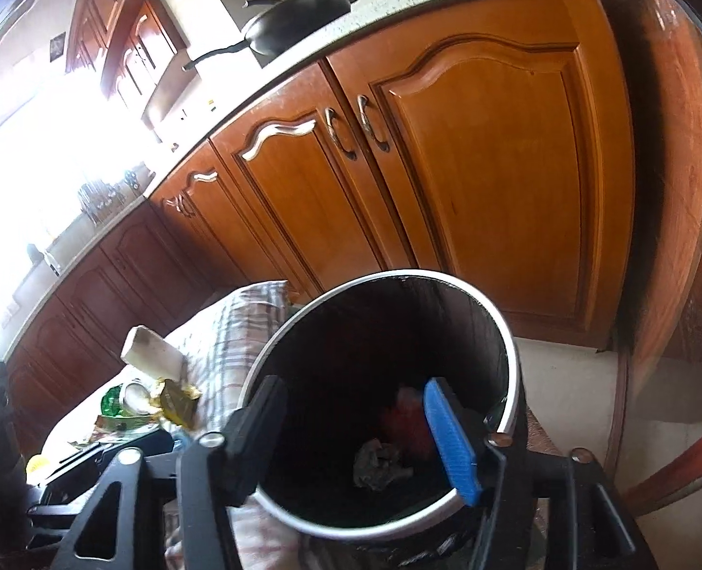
<question>Give me the depth of the spot at pixel (482, 394). Use centimeters. Answer in JSON.</question>
<answer>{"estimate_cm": 23.5}</answer>
<question>Distance of the spot at pixel (461, 265) from the lens (centimeters)? Answer in JSON.</question>
<answer>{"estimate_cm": 59.7}</answer>
<question>the camera and the spot at pixel (116, 185) less than 300cm apart? Answer in JSON.</question>
<answer>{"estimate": true}</answer>
